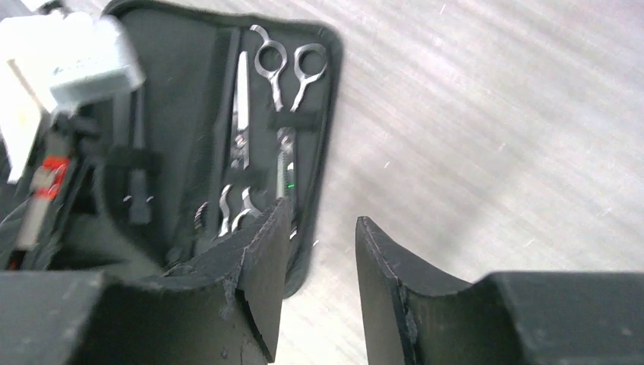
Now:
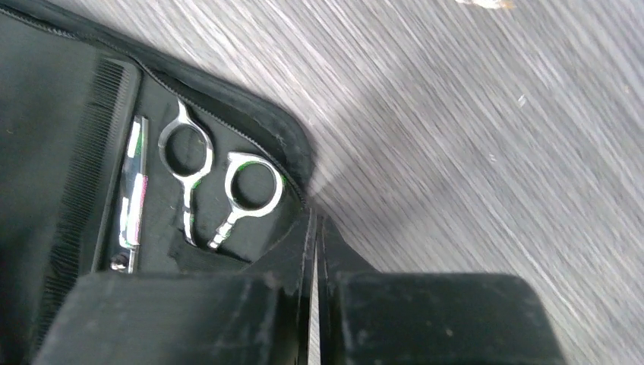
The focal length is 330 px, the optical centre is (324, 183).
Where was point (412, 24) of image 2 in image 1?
out of view
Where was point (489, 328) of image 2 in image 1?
on the gripper
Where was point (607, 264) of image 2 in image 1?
[527, 83]
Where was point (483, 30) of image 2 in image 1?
out of view
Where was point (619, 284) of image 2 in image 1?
[540, 93]
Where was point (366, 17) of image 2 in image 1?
out of view
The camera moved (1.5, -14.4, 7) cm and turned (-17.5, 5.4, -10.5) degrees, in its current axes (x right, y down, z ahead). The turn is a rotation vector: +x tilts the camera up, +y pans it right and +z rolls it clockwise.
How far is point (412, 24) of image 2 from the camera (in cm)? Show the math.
Match in image 1: out of view, so can't triangulate
Estimated depth: about 13.0 cm
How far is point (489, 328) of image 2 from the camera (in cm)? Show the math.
Match in image 1: it moves with the camera, so can't triangulate
Estimated depth: about 3.1 cm
